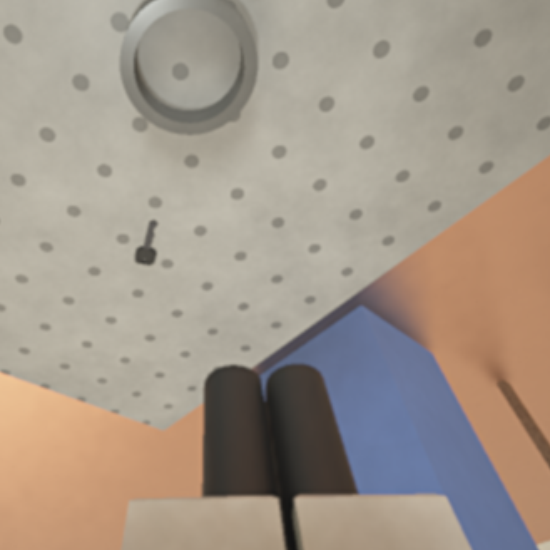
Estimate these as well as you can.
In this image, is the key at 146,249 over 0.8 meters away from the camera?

no

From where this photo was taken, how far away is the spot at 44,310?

Maybe 0.45 meters.

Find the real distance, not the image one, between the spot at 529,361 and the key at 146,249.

I get 1.90 meters.

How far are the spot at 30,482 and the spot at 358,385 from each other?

roughly 1.70 meters

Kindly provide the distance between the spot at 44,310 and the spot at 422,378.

I get 1.30 meters.

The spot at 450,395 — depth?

That's 1.62 meters.

